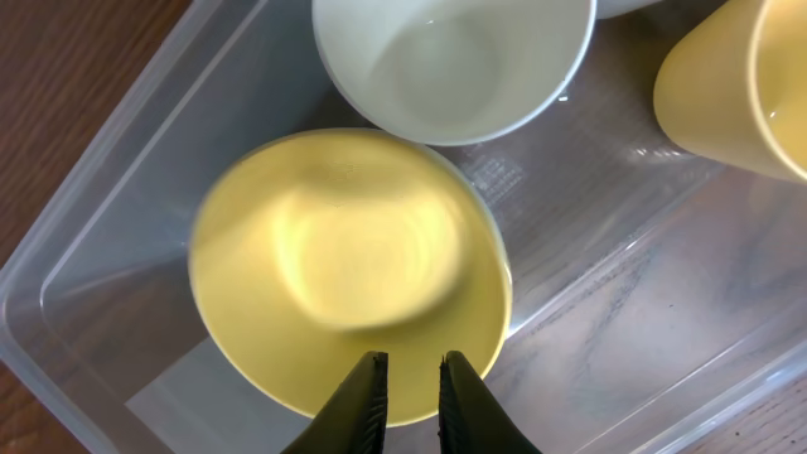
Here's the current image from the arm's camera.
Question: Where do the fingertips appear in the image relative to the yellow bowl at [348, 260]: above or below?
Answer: Below.

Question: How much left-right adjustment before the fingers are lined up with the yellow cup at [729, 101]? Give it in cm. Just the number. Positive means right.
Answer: 9.6

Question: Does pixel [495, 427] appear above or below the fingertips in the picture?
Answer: Below.

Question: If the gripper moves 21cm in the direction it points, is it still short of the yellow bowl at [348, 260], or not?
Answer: No.

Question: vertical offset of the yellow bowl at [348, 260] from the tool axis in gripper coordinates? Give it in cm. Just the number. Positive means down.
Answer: 2.8

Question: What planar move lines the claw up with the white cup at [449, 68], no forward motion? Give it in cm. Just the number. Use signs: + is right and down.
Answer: 2.1, -5.5

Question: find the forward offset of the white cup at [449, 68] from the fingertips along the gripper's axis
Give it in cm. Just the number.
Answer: 13.1

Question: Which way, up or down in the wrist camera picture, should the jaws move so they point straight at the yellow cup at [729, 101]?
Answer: up

